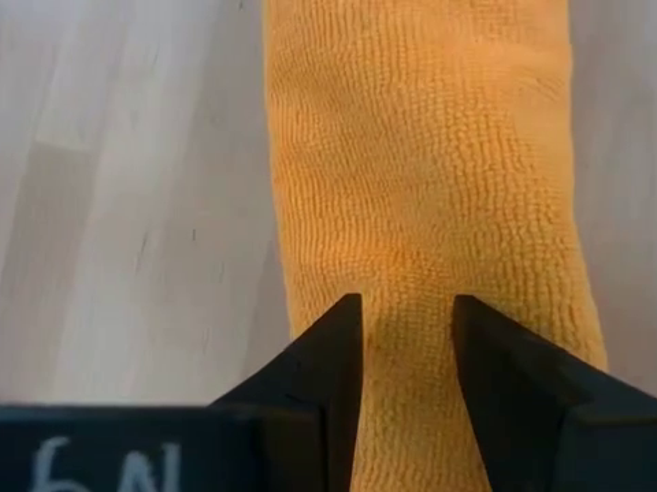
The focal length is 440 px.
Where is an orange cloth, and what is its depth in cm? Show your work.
Location: (419, 84)
Edges: (282, 255), (574, 223)
Size in the image = sqrt((574 - 282)^2 + (255 - 223)^2) = 294 px
True size ≈ 7.8 cm
Distance = focal length * true size / size in the image = 440 * 7.8 / 294 = 11.7 cm
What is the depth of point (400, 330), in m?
0.113
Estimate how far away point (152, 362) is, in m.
0.166
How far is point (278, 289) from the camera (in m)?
0.152
